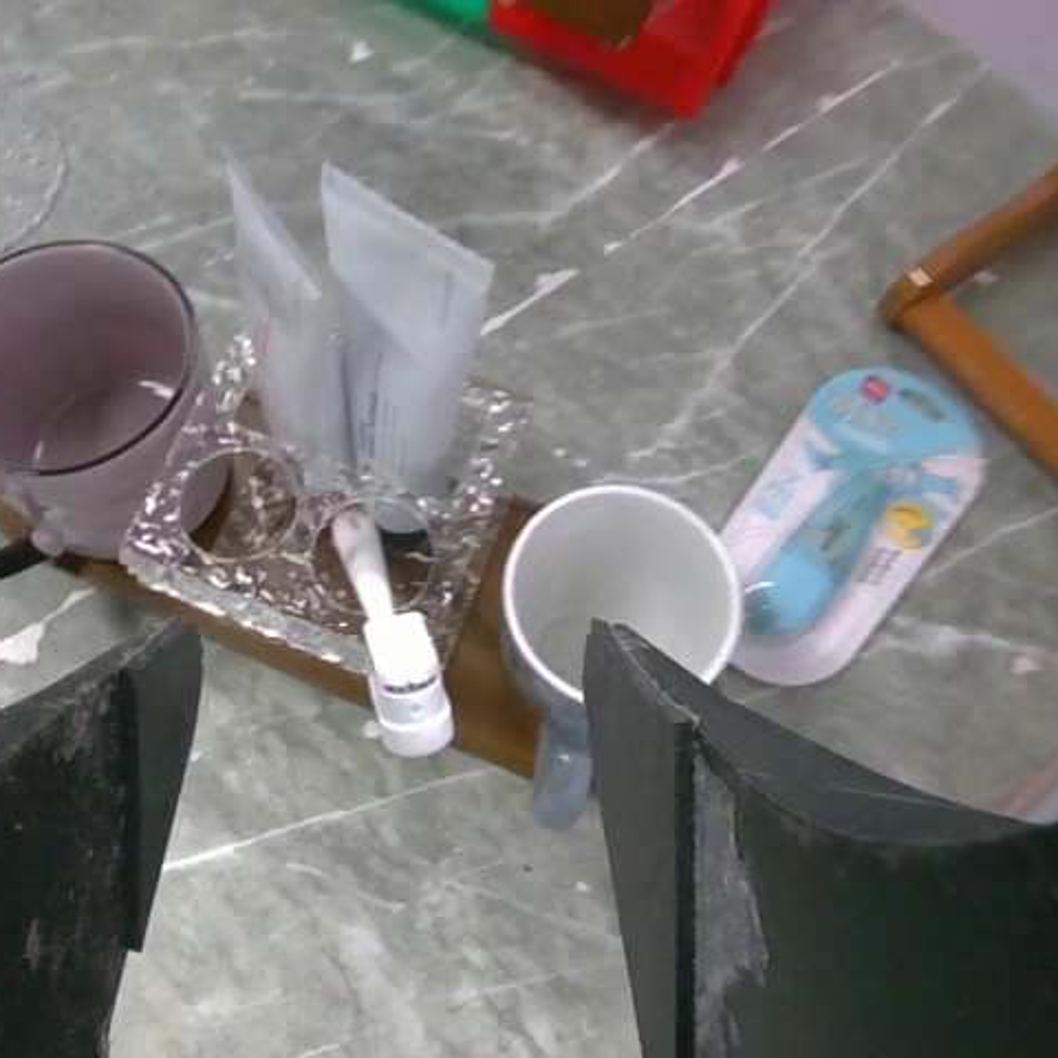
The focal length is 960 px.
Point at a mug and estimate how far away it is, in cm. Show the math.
Pixel: (62, 369)
Opposite edges: (40, 561), (76, 244)
Size in pixels = √((76 − 40)² + (561 − 244)²) = 319 px
Real size ≈ 11.4 cm
Distance = focal length × real size / size in pixels = 960 × 11.4 / 319 = 34.3 cm
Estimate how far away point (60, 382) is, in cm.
37.0
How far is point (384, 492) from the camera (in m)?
0.298
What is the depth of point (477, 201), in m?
0.475
